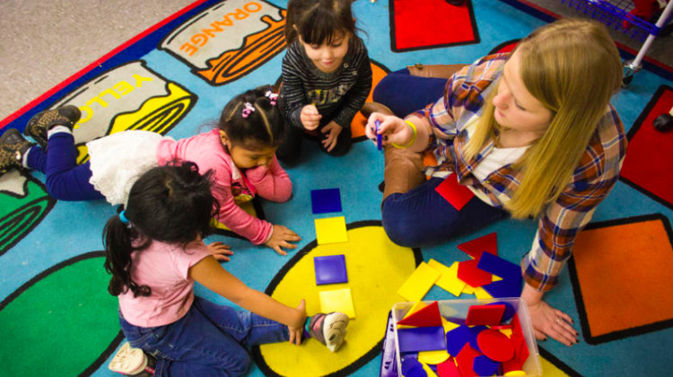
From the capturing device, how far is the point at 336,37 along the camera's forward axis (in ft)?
3.69

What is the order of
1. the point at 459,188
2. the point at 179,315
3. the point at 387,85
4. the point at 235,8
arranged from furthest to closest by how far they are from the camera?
the point at 235,8, the point at 387,85, the point at 459,188, the point at 179,315

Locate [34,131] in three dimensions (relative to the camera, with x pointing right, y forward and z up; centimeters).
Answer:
(-95, 142, 18)

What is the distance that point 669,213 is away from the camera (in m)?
1.34

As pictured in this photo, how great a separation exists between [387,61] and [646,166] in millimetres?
935

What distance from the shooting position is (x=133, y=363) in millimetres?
1049

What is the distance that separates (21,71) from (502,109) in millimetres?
1742

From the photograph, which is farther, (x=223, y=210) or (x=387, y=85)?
(x=387, y=85)

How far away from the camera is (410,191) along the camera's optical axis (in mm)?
1280

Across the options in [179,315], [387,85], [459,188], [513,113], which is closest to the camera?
[513,113]

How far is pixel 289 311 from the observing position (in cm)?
107

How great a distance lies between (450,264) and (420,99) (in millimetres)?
530

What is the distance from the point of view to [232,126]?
41.4 inches

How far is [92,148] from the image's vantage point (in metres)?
1.23

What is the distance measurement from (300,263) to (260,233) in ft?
0.46

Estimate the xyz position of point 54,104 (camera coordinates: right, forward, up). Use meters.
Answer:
(-0.99, 1.59, 0.30)

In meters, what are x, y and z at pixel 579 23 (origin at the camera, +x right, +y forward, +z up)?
(0.40, 0.75, 0.27)

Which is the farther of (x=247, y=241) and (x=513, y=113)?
(x=247, y=241)

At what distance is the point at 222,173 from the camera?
3.65 feet

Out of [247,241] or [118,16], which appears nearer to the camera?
[247,241]

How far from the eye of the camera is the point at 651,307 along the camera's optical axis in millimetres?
1205

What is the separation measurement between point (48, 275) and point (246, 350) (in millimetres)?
608

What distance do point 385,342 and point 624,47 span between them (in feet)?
4.85
